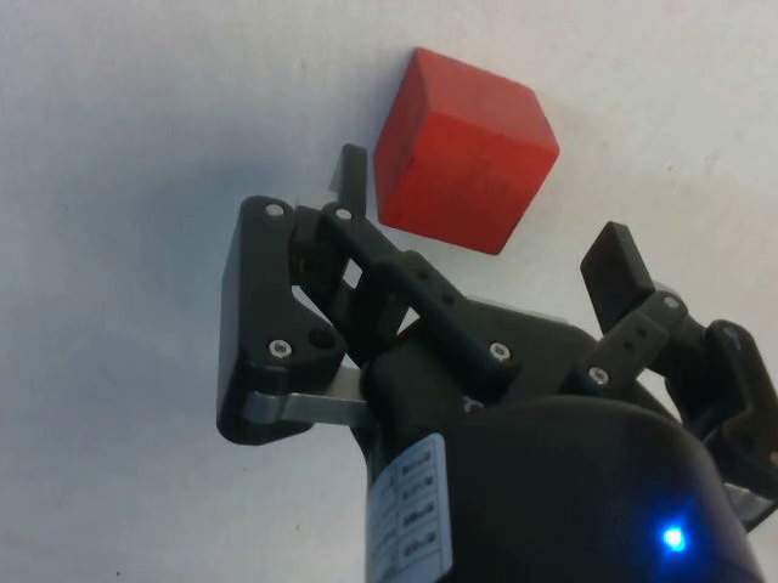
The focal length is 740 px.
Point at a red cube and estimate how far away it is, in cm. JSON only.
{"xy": [466, 151], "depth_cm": 25.2}
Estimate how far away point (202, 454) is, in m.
0.431
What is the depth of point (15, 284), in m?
0.340
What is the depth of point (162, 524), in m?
0.473
